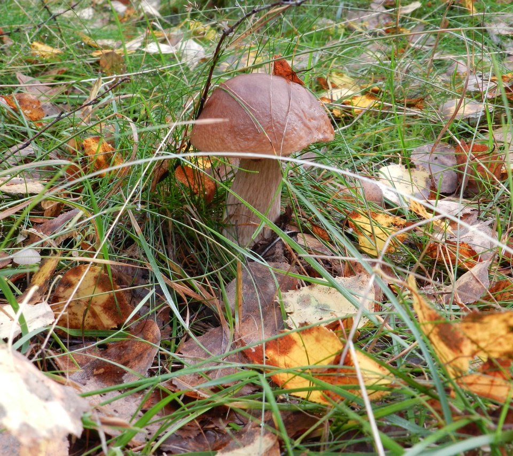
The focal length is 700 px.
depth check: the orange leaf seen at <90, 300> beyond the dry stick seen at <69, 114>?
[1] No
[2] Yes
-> [1]
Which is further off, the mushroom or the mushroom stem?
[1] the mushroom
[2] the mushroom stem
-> [2]
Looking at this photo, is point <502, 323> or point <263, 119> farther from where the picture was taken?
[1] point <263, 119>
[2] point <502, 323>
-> [1]
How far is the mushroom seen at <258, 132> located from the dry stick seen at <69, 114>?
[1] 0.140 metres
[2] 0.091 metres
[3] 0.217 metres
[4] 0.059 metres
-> [1]
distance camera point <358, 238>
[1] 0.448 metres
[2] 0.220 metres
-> [1]
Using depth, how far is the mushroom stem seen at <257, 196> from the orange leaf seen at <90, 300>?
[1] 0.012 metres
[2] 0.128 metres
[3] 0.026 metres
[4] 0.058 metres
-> [2]
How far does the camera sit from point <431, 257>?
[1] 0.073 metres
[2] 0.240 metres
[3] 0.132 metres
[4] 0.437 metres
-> [4]
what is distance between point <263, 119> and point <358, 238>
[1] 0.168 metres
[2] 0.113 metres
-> [2]
